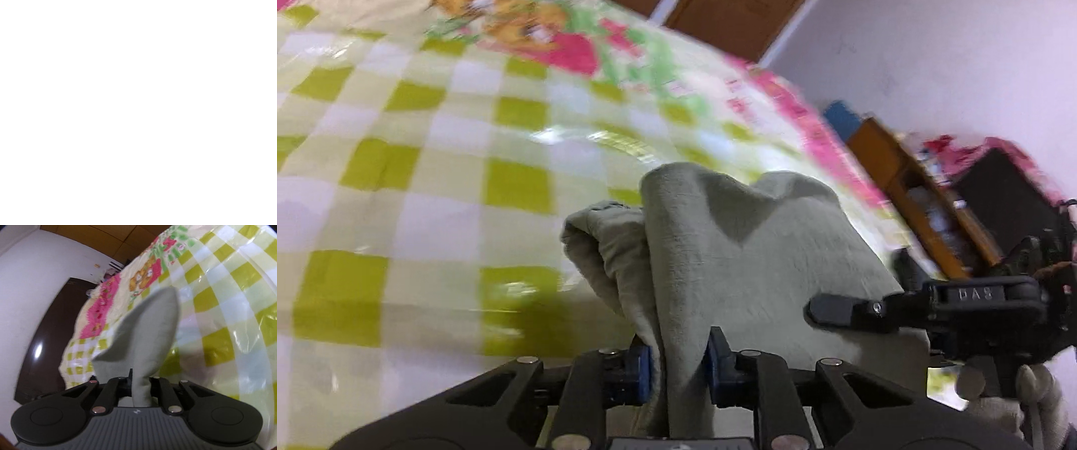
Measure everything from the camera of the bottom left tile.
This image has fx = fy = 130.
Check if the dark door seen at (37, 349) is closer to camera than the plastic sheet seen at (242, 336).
No
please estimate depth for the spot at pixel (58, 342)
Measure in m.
Around 1.087 m.
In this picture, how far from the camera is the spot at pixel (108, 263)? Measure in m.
Somewhere near 1.950 m.
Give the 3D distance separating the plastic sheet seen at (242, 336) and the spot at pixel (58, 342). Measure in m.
Around 1.325 m, point to point.
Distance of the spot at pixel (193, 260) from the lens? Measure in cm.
I'd say 30.4 cm.
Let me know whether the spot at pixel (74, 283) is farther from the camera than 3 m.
No
